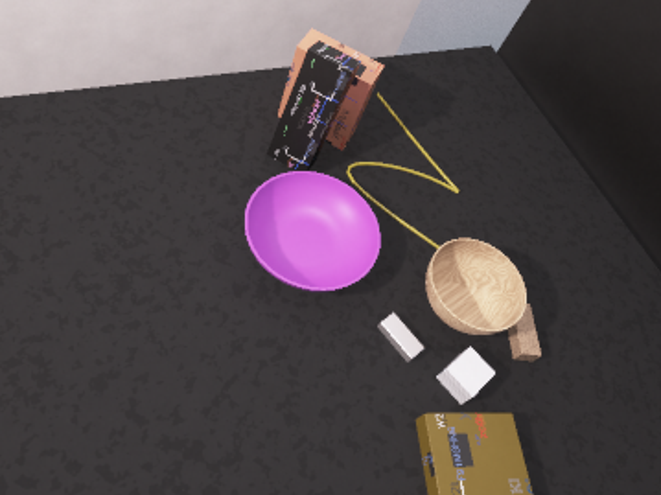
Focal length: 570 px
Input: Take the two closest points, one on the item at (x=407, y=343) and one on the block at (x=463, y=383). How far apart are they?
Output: 3.1 cm
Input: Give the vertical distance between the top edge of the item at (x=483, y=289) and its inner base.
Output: 5.5 cm
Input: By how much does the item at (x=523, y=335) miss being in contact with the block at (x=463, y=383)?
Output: 5.1 cm
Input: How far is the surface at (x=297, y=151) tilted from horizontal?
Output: 71°
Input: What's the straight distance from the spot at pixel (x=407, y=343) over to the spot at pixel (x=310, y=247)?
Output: 15.5 cm
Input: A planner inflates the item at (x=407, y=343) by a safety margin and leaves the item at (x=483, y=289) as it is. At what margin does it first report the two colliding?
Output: 3.5 cm
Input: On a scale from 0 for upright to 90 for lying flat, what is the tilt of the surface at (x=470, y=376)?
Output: 89°
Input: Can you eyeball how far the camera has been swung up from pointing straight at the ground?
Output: 34°
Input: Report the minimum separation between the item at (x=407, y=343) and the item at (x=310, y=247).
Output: 5.3 cm
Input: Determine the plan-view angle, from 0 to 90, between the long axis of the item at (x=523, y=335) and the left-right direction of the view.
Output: 89°
